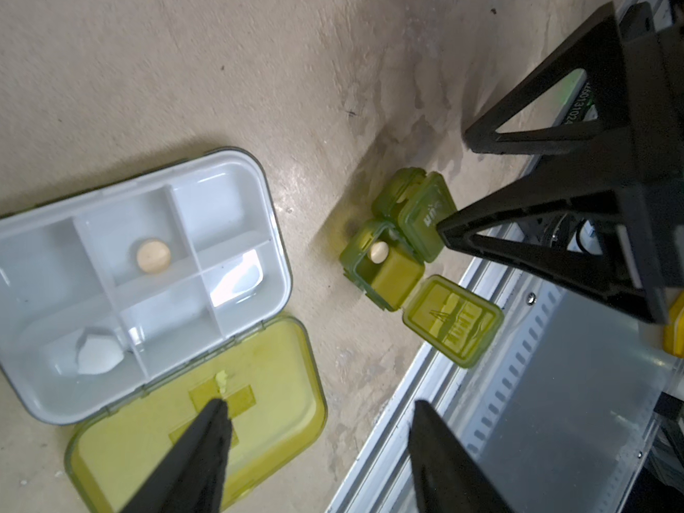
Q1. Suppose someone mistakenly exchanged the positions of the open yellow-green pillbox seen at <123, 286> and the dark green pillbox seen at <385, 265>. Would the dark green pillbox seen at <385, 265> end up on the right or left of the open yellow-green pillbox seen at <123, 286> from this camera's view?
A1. left

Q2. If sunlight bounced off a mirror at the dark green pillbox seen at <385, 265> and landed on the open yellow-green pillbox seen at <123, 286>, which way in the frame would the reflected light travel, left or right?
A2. left

